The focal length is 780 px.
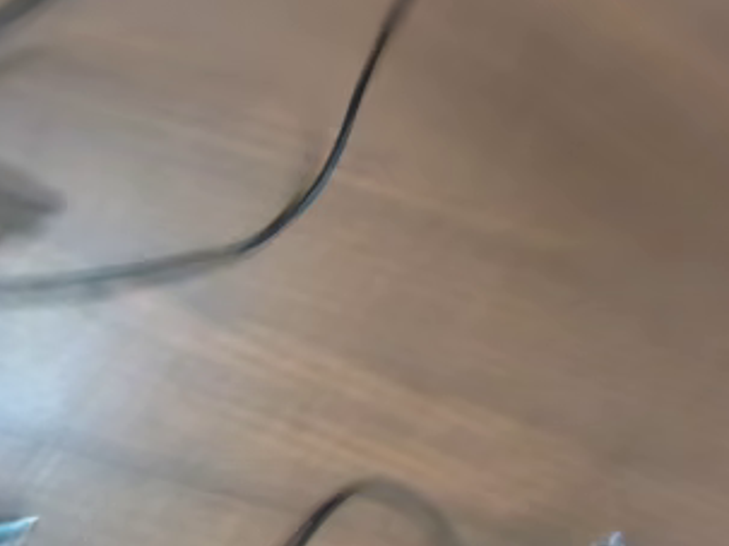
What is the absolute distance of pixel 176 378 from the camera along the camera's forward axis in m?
0.36

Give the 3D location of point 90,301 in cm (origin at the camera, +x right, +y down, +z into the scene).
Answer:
(-12.3, 1.3, 33.7)

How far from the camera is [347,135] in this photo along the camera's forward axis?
1.489ft

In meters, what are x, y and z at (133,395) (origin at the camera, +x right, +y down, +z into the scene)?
(-0.104, 0.056, 0.341)

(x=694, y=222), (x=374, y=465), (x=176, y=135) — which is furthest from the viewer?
(x=694, y=222)

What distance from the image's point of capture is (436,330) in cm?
46.8

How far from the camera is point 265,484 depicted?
1.233 ft

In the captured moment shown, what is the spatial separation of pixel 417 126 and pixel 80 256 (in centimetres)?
23.3

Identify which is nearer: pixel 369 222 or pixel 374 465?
pixel 374 465

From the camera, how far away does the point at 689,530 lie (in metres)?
0.58

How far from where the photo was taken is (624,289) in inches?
23.17

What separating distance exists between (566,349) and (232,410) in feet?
0.83

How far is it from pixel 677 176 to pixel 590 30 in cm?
13.3

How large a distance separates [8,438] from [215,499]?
10.2 centimetres

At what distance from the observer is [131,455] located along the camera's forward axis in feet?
1.10

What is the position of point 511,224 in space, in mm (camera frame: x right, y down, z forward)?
(91, -30, 527)

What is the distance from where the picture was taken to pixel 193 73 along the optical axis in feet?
1.30

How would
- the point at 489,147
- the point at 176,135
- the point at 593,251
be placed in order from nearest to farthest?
the point at 176,135 < the point at 489,147 < the point at 593,251

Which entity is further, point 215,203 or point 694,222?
point 694,222

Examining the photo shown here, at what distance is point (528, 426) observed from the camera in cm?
50.0

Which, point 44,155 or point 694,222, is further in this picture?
point 694,222

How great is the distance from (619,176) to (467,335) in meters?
0.21

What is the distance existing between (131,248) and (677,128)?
48.4 centimetres
